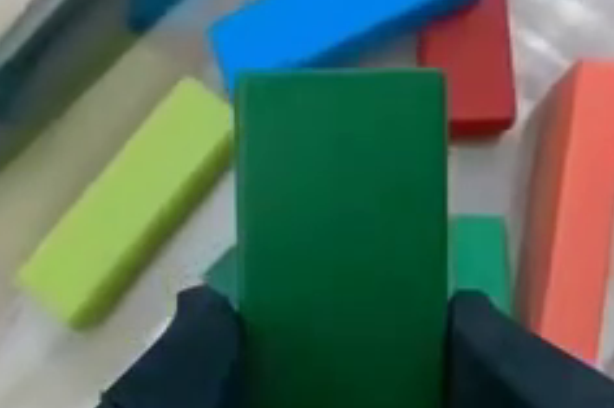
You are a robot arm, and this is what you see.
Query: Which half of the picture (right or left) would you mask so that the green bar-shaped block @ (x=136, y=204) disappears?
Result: left
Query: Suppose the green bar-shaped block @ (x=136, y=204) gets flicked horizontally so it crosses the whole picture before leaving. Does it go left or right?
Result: right
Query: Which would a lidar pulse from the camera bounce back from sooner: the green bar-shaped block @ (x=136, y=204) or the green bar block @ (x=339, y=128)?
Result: the green bar block
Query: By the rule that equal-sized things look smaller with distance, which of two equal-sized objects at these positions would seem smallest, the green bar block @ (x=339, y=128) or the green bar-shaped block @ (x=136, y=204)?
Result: the green bar-shaped block
